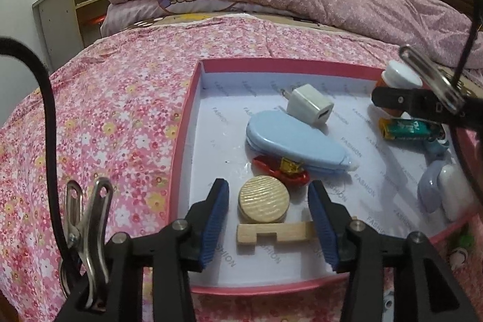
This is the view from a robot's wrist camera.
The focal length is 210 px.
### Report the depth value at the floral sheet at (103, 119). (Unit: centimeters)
15.2 centimeters

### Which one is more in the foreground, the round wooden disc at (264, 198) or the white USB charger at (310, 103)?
The round wooden disc

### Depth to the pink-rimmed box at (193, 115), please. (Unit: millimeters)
156 millimeters

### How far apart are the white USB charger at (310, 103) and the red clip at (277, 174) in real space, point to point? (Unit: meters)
0.060 meters

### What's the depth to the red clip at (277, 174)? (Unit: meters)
0.131 meters

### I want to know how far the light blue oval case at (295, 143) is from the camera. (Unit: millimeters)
139 millimeters

